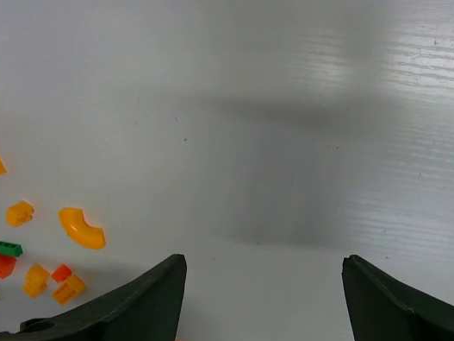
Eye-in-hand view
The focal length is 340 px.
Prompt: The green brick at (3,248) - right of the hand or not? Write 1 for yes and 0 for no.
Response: 0

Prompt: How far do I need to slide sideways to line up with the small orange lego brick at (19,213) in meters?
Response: Left: 0.205m.

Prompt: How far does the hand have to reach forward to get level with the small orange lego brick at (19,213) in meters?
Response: About 0.102m.

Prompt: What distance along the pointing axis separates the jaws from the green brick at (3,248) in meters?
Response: About 0.099m.

